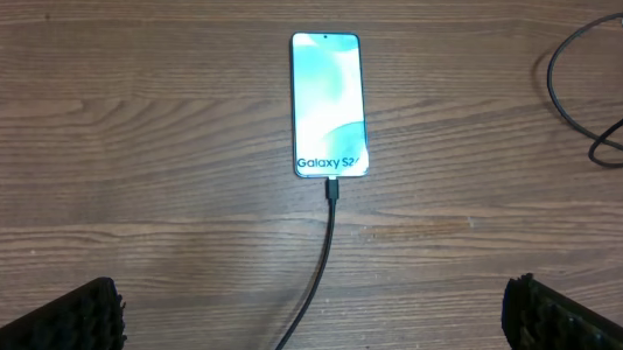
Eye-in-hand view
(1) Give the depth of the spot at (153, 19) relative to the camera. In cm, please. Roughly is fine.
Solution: Approx. 40 cm.
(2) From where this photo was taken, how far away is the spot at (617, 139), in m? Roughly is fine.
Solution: Approx. 0.44 m.
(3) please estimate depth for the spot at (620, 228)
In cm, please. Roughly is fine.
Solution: Approx. 42 cm.
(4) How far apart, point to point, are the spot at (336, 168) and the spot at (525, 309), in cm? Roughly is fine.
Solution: Approx. 30 cm.
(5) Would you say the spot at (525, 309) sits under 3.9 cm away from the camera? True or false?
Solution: False.
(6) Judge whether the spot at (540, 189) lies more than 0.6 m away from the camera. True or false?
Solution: False.
